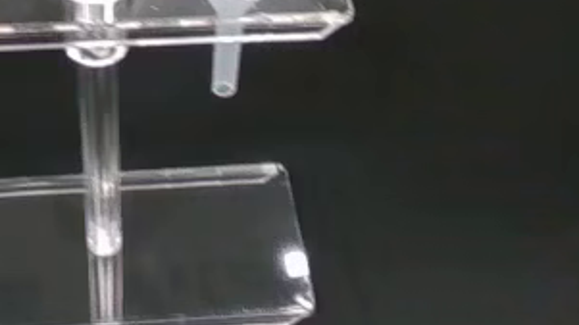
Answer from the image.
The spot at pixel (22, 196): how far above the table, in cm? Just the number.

0.0

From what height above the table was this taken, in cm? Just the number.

47.7

